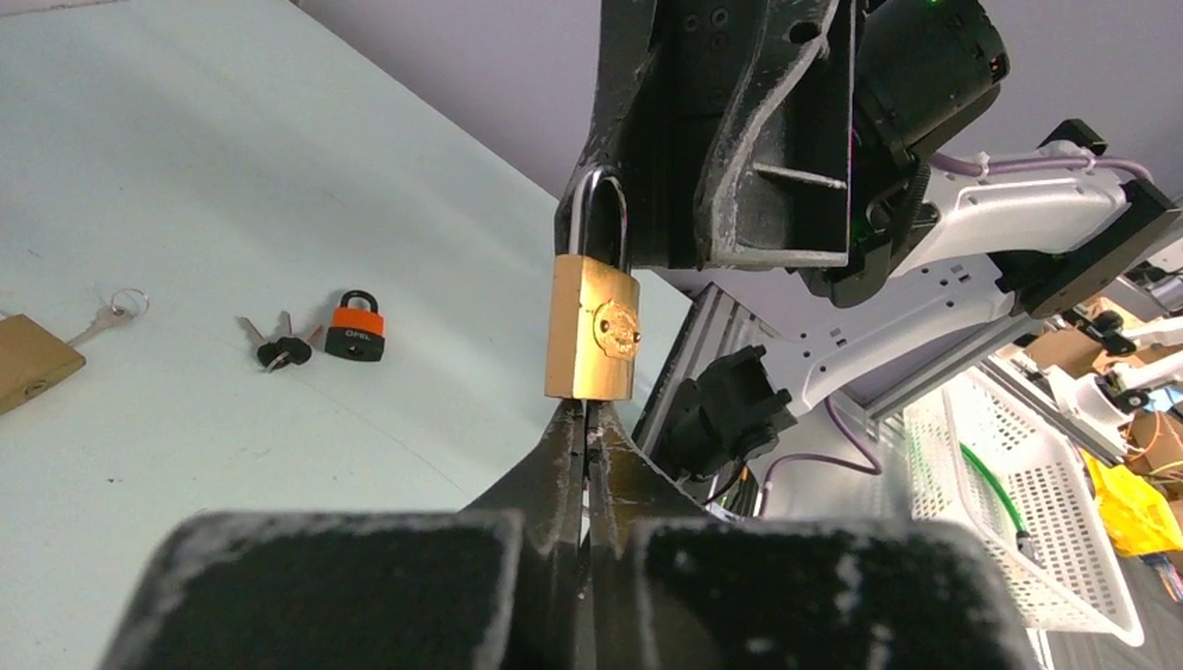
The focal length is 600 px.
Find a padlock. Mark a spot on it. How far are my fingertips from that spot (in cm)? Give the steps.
Where the fingertips would meet: pixel (589, 412), depth ≈ 14.9 cm
Padlock: pixel (593, 342), depth ≈ 13.4 cm
Ahead = object depth - fingertip depth = 13.4 - 14.9 = -1.5 cm
Right of the fingertips ≈ 0.1 cm
Down from the fingertips ≈ -1.8 cm
Straight-line distance = √(ahead² + right² + down²) = √((-1.5)² + 0.1² + (-1.8)²) = 2.3 cm
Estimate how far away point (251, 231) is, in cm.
53.7
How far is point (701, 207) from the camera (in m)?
0.126
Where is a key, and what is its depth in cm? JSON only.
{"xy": [112, 317], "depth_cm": 43.2}
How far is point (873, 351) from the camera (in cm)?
49.0
